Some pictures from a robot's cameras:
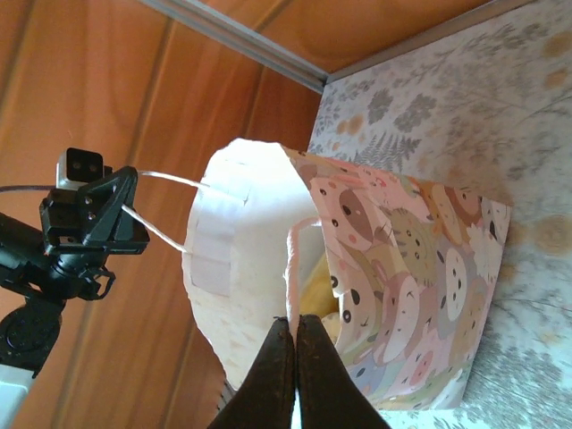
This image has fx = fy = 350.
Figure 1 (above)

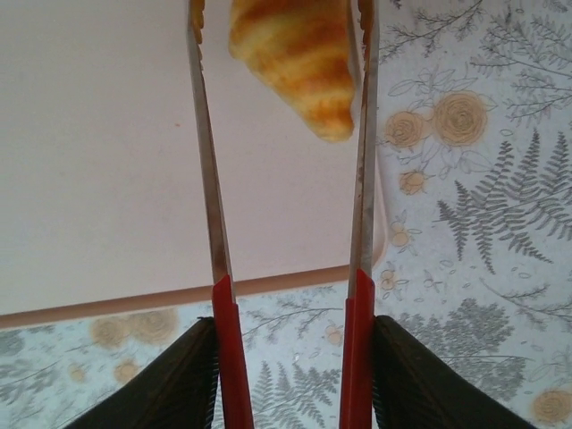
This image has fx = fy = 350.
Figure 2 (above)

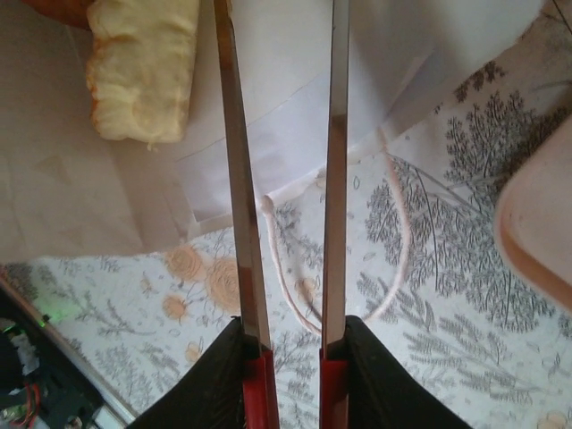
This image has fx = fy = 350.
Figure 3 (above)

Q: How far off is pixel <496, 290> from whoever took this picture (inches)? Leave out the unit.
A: 6.9
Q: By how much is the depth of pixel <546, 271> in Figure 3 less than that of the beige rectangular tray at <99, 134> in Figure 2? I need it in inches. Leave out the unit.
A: 4.4
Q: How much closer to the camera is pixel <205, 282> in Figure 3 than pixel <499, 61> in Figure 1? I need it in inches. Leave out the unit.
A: 6.7
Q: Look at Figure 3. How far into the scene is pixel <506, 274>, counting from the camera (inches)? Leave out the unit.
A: 6.8
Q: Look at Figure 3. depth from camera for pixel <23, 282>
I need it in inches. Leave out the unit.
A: 12.4
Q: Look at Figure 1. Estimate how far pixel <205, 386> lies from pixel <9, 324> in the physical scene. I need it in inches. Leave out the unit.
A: 20.5
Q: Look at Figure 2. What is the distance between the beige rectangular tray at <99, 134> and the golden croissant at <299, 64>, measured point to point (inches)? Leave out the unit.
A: 6.6
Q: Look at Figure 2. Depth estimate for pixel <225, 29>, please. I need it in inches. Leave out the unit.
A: 10.2
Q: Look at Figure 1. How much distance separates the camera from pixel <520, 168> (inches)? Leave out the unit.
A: 14.0
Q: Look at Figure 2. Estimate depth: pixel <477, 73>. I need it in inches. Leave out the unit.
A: 9.9
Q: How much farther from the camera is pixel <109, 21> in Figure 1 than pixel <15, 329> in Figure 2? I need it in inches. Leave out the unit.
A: 13.2
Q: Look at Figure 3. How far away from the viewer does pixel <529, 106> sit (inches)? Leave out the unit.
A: 6.2
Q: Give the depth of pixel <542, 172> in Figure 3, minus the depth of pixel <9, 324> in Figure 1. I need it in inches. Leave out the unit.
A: -8.1
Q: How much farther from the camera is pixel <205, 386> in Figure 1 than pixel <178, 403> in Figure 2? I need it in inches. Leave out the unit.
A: 28.6
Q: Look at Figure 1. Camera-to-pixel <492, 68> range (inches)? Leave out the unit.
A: 16.3
